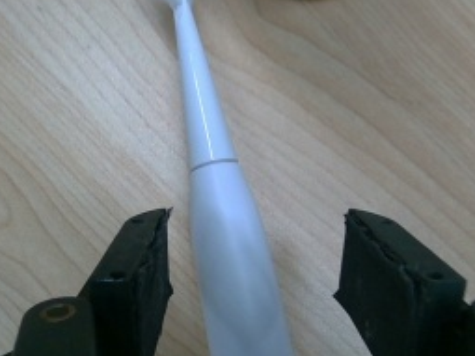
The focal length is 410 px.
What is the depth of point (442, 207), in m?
0.146
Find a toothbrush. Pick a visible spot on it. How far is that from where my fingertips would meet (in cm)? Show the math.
Where the fingertips would meet: pixel (253, 237), depth ≈ 11.2 cm
Toothbrush: pixel (228, 261), depth ≈ 9.8 cm
Ahead = object depth − fingertip depth = 9.8 − 11.2 = -1.4 cm
Right of the fingertips ≈ -0.7 cm
Down from the fingertips ≈ 0.5 cm
Straight-line distance = √(ahead² + right² + down²) = √((-1.4)² + (-0.7)² + 0.5²) = 1.6 cm
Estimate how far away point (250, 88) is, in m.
0.149
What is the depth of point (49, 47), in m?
0.147
